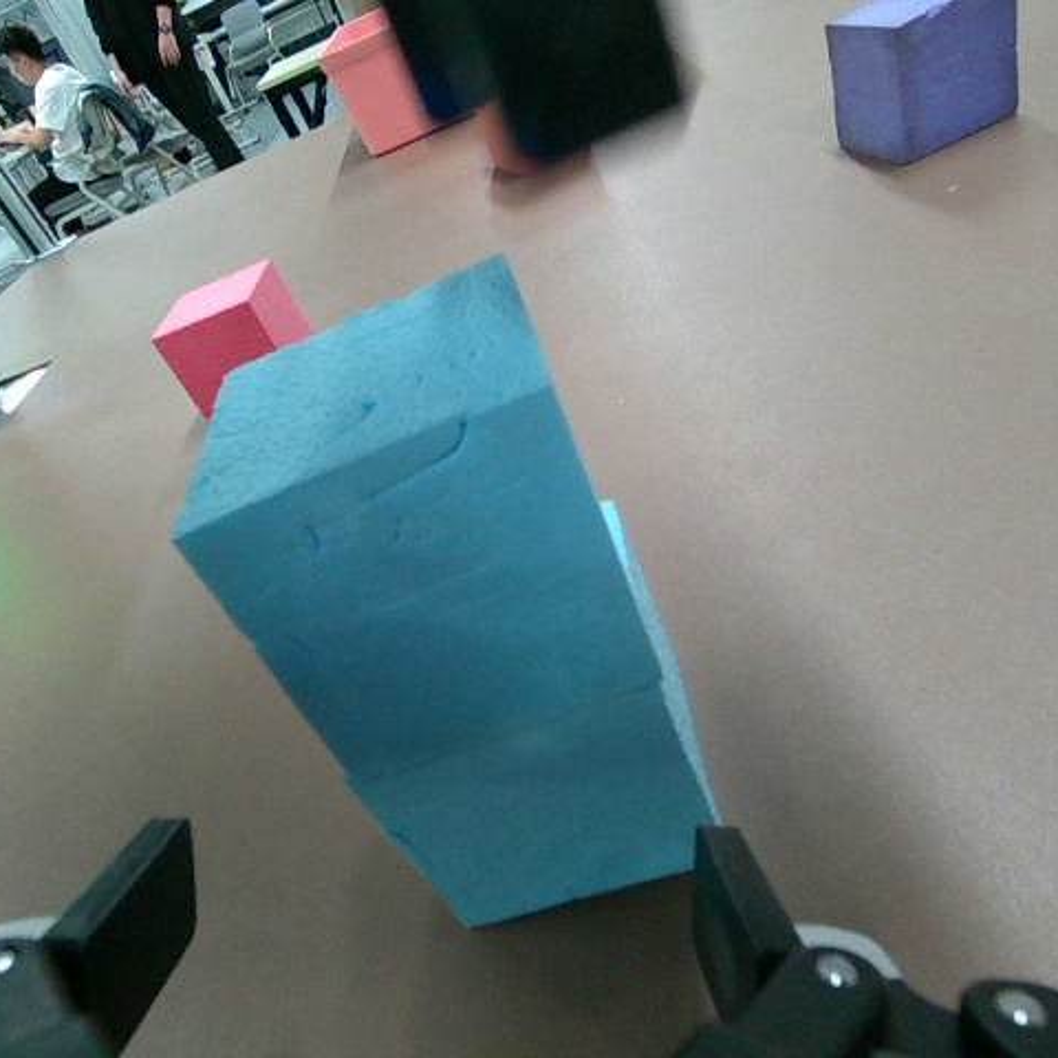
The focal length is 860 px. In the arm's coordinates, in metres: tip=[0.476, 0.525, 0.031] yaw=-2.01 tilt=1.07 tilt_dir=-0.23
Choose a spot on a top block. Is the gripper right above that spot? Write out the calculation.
Top block: at (395, 497)
Spot straight below the gripper: (452, 843)
Gap right in the picture ≈ 0.024 m, ignoring height (the point only appears left of the landing spot because of the viewpoint)
Gap up in the picture ≈ 0.006 m
Picture right, in the arm's axes = (cos(yaw), sin(yaw)) = (cos(-2.01), sin(-2.01)) = (-0.425, -0.905)
Picture up, in the arm's axes = (-sin(yaw), cos(yaw)) = (0.905, -0.425)
Move = gap right × picture right + gap up × picture up = 0.024 × (-0.425, -0.905) + 0.006 × (0.905, -0.425) = (-0.005, -0.024) m
New position = tip + move = (0.476, 0.525) + (-0.005, -0.024) = (0.471, 0.501) m
Distance to move = √((-0.005)² + (-0.024)²) = 0.025 m
Lined up (within 0.02 m)? 0.025 ≥ 0.02, so no
